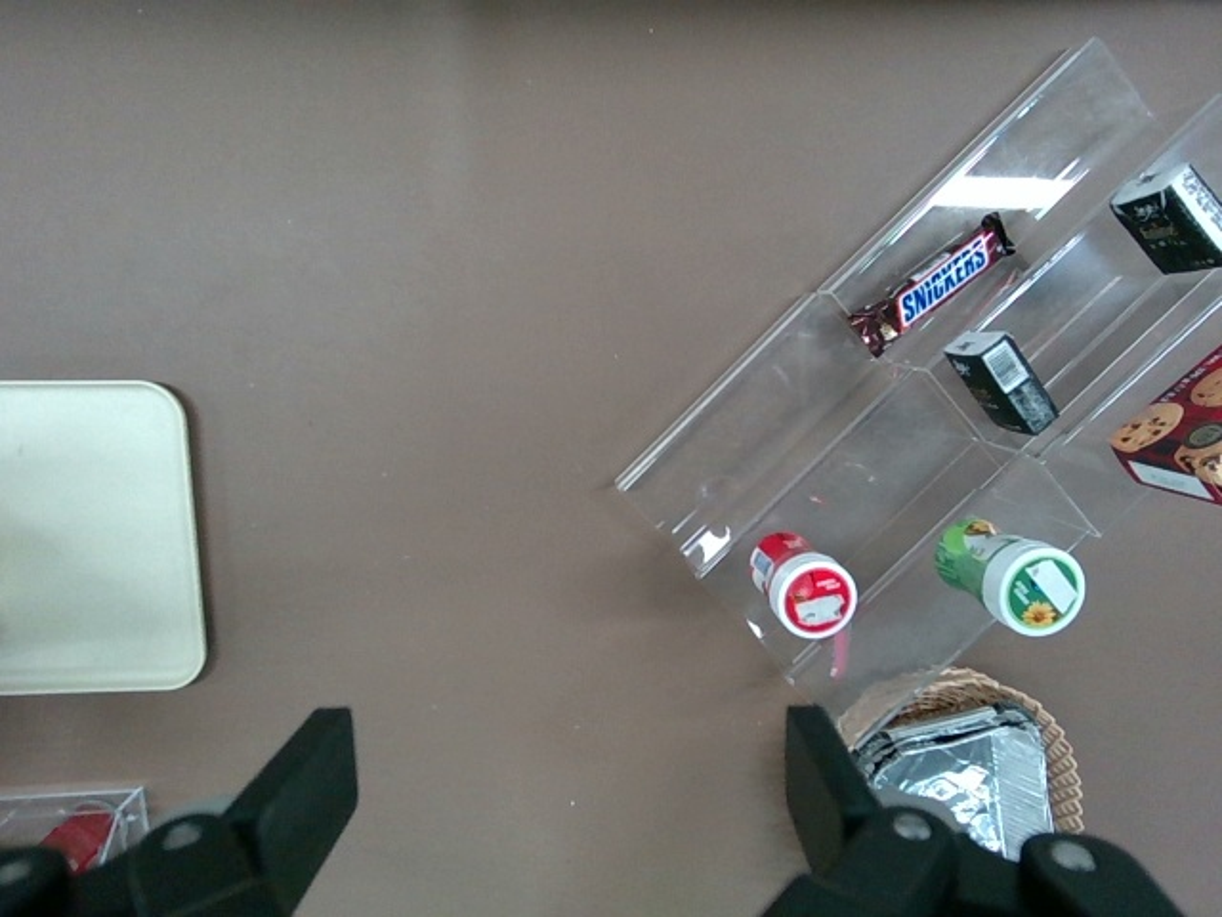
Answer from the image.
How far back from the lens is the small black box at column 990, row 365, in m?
0.478
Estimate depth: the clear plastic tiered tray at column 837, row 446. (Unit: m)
0.626
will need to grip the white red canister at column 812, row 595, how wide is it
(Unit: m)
0.046
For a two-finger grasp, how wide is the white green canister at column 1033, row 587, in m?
0.046
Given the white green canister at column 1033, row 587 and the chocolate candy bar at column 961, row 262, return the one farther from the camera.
chocolate candy bar
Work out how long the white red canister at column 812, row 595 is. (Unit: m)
0.077
